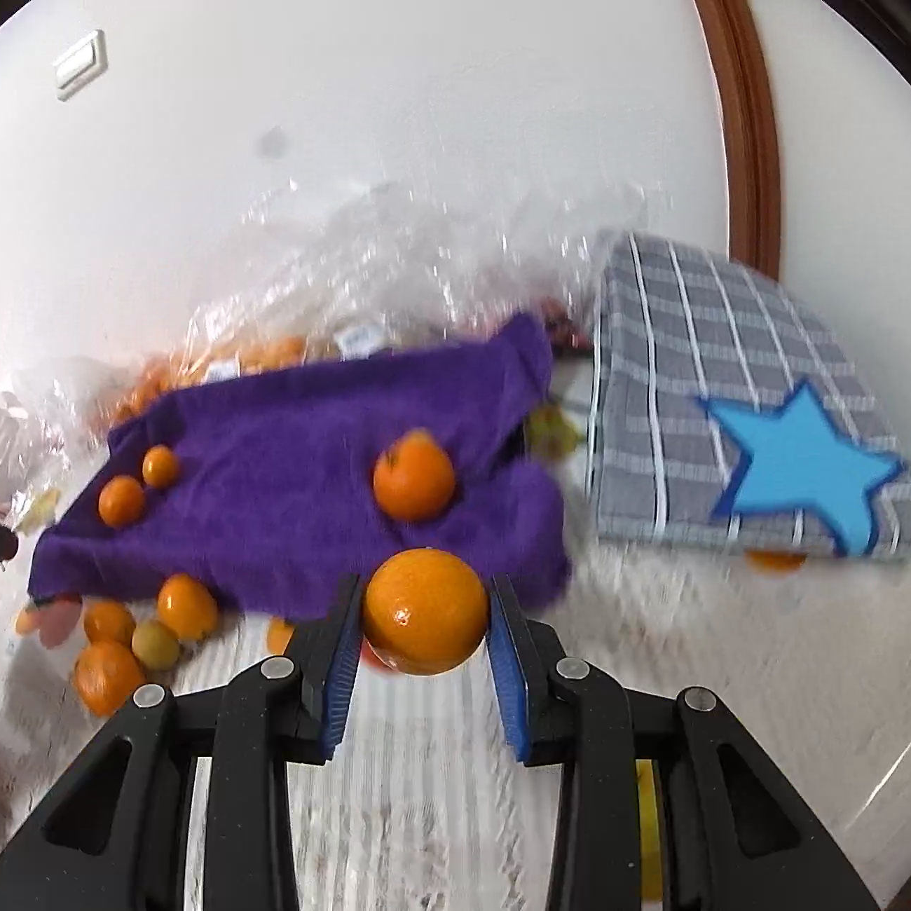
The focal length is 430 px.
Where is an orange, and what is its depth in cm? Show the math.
Pixel: (425, 602)
Endpoints: (363, 611), (488, 611)
Span in pixels = 488 − 363 = 125 px
True span ≈ 3.2 cm
Depth = focal length × true span ÷ span in pixels = 430 × 3.2 ÷ 125 = 11.0 cm
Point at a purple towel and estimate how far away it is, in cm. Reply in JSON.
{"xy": [270, 514], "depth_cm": 25.7}
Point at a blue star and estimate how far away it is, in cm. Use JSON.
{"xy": [788, 482], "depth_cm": 17.2}
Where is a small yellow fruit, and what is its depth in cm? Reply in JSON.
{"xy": [153, 643], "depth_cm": 17.6}
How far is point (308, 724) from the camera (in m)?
0.067
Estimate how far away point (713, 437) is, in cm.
21.3
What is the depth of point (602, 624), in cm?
16.9
